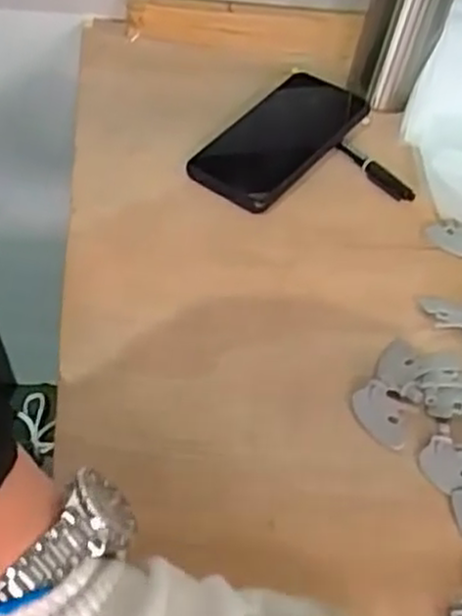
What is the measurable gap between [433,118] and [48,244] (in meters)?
0.497

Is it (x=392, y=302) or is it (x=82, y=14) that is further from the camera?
(x=82, y=14)

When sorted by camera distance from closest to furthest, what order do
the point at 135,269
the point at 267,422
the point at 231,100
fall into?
the point at 267,422 → the point at 135,269 → the point at 231,100

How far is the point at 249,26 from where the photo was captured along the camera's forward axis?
724 millimetres

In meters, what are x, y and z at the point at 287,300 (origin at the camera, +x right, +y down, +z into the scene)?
(0.038, -0.005, 0.524)

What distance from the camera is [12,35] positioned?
73.0cm

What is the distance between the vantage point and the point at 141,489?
42.0cm

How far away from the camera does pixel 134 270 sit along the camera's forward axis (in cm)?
51.8

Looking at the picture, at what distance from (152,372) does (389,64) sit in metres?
0.387

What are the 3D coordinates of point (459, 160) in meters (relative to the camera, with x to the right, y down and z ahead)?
(0.188, -0.121, 0.644)

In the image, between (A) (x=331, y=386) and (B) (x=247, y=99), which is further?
(B) (x=247, y=99)

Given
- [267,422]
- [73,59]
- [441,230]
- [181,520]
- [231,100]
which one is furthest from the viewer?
[73,59]

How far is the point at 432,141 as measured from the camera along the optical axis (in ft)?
2.149

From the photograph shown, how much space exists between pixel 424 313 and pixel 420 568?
0.613ft

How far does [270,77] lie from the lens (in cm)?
68.8

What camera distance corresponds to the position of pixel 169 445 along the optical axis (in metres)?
0.438

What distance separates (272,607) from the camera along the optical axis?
1.150 feet

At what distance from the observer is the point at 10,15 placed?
713 mm

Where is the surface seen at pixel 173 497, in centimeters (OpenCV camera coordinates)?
(-3.3, 10.7, 41.9)

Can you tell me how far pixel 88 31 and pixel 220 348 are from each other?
38.1 centimetres

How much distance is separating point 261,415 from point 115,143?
0.277 m

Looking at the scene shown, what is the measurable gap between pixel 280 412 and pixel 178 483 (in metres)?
0.080
